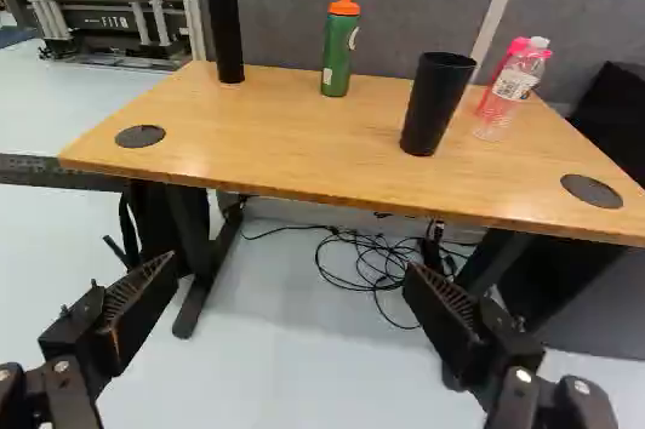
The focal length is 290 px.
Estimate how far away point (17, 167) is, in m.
1.566
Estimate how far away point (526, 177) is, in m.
0.495
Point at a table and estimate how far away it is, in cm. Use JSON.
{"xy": [290, 170], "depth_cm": 50.0}
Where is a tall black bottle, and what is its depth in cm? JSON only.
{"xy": [227, 29], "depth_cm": 68.8}
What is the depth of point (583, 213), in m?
0.428
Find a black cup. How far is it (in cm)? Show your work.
Location: (437, 103)
Endpoints: (424, 155), (449, 53)
Apparent size = sqrt((449 - 424)^2 + (155 - 53)^2) = 105 px
Real size ≈ 17.1 cm
Depth = focal length * real size / apparent size = 290 * 17.1 / 105 = 47.2 cm
